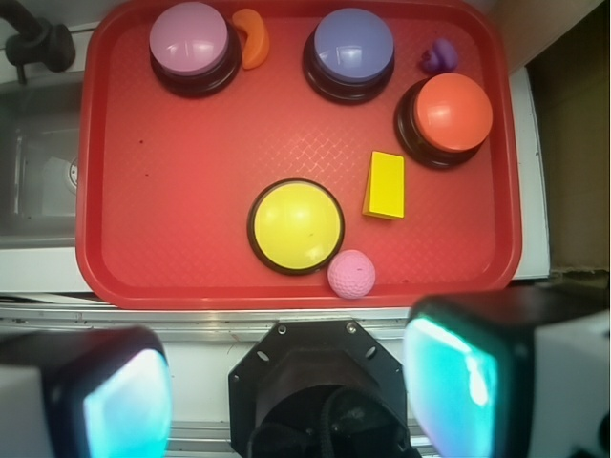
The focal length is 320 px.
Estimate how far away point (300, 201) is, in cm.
25.8
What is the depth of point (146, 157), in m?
0.291
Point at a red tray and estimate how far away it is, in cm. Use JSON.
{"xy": [171, 190], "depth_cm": 28.9}
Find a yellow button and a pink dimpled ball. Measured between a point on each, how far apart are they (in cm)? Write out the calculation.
Yellow button: at (296, 225), depth ≈ 25.7 cm
Pink dimpled ball: at (351, 275), depth ≈ 25.7 cm
Offset in the image plane ≈ 6.1 cm
Depth offset = 25.7 − 25.7 = 0.0 cm
Total distance = √(offset in the image plane² + depth offset²) = √(6.1² + 0.0²) = 6.1 cm
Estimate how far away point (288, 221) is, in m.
0.257
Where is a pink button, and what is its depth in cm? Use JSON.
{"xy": [191, 40], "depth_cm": 26.3}
